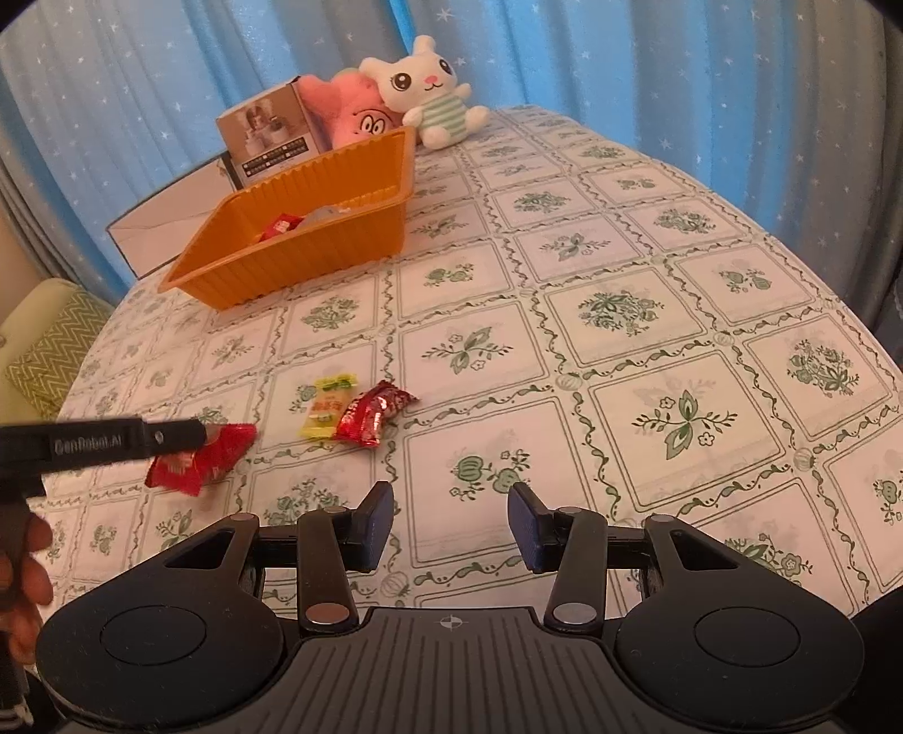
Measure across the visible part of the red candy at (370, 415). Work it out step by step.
Physical size ≈ 4.0 cm
Opposite edges: (350, 441), (395, 386)
Size in the image = √((395 - 350)² + (441 - 386)²) = 71 px
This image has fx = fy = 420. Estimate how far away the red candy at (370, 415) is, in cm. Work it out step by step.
Distance from the camera = focal length · physical size / size in the image = 420 · 4.0 / 71 = 23.7 cm
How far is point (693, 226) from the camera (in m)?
0.286
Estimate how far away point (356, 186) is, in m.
0.463
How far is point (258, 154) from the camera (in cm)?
52.7
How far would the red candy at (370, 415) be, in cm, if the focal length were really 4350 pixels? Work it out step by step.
Distance from the camera = focal length · physical size / size in the image = 4350 · 4.0 / 71 = 245.1 cm
